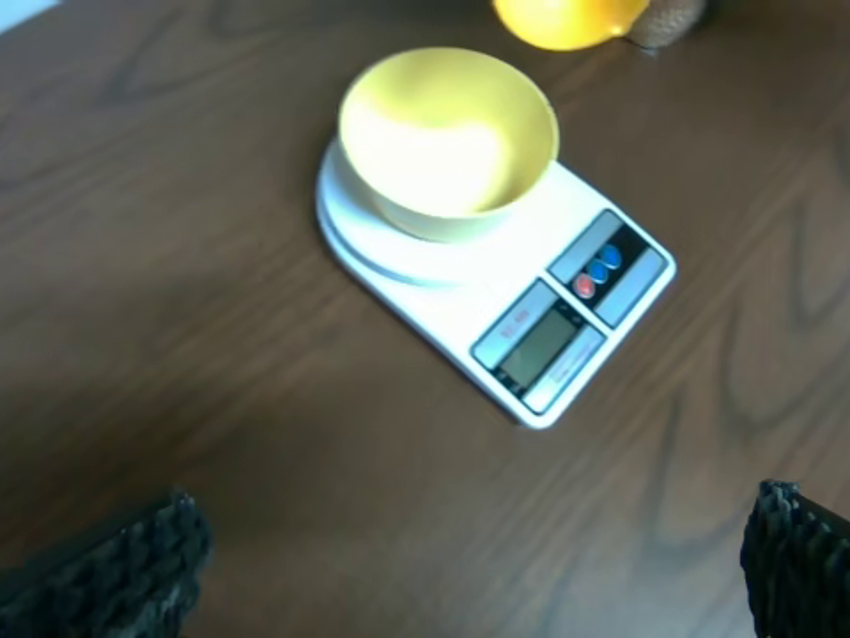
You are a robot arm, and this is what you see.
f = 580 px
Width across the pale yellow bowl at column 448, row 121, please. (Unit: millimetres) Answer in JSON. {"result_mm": 112}
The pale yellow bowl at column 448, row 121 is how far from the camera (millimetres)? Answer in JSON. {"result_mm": 365}
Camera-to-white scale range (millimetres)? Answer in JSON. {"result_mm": 347}
